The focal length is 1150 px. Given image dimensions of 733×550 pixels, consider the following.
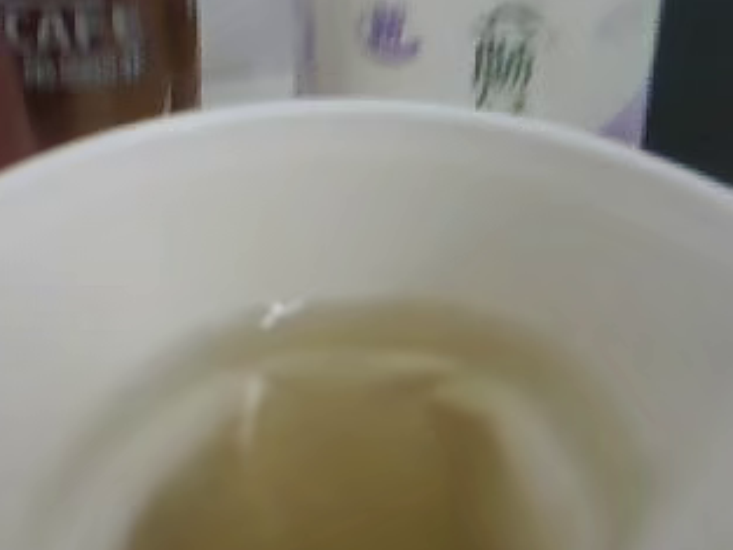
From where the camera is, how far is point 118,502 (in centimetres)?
10.1

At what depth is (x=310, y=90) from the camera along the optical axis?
7.23 inches

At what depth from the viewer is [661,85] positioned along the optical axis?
276mm

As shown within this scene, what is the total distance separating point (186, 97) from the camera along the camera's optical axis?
260mm

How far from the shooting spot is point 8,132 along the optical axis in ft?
0.528

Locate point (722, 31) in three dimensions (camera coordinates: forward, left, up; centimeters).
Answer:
(27.4, -8.3, 5.7)

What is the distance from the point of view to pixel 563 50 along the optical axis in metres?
0.174

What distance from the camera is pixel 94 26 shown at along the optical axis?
23.4 centimetres

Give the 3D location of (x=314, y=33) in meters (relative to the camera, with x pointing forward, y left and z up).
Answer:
(0.178, 0.008, 0.038)

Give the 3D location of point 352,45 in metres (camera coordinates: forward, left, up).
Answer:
(0.172, 0.002, 0.035)

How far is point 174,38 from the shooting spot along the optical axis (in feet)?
0.813

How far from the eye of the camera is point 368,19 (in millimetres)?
169
